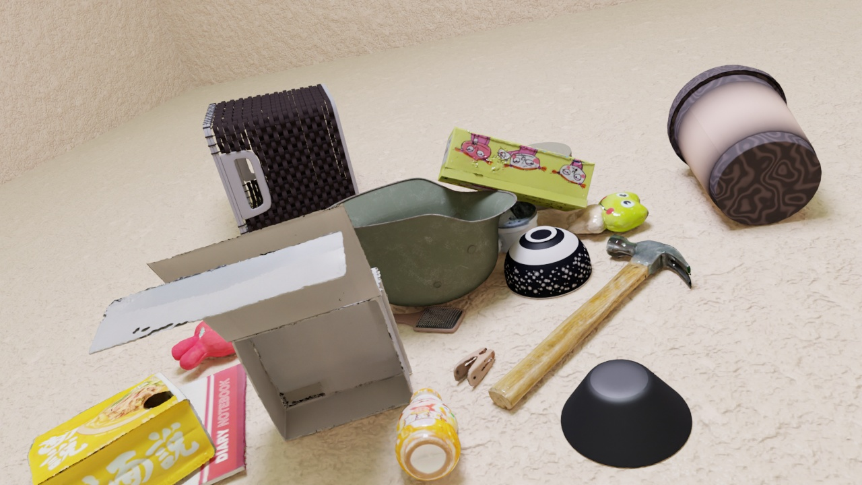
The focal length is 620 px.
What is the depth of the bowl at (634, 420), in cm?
59.9
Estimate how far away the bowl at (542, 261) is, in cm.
85.3
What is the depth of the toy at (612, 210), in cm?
93.2
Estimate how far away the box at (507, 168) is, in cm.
94.8
